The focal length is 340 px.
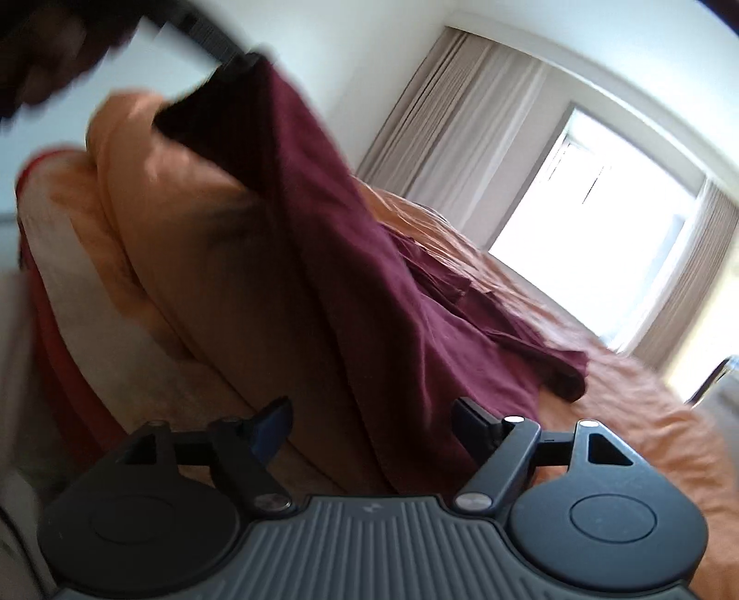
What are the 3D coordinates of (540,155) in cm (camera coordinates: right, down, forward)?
(141.7, -142.8, 241.9)

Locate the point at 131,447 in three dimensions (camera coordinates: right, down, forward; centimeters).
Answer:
(-6.5, 3.3, 7.0)

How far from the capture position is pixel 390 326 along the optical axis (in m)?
0.14

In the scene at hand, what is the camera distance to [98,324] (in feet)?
0.59

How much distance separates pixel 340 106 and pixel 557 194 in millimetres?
2025

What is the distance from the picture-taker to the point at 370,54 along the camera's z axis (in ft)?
6.57

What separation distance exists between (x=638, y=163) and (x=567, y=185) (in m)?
0.79

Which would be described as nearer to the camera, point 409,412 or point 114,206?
point 409,412

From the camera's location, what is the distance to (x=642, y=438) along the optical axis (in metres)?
0.38

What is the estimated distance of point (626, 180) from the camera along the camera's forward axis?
2322 mm

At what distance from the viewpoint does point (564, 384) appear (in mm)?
357

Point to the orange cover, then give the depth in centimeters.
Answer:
(647,438), 38.9 centimeters

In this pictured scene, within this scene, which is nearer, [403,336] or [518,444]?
[518,444]

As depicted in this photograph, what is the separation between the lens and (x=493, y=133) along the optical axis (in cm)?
244.6

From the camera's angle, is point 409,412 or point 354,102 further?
point 354,102

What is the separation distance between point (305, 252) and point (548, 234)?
3118 mm

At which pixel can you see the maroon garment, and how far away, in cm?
[369, 278], 14.3 cm

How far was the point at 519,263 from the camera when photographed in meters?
2.84

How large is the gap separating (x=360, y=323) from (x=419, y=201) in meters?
2.89
